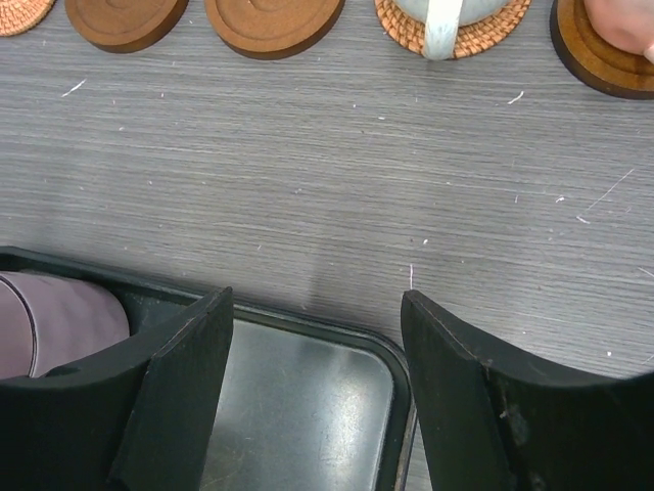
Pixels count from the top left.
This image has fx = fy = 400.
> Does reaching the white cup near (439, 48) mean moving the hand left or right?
Right
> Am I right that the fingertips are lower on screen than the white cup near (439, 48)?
Yes
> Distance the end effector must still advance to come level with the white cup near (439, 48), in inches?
About 5.4 in
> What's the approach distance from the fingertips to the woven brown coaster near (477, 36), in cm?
About 19.7 cm
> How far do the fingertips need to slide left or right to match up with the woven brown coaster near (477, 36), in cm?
10.6 cm right
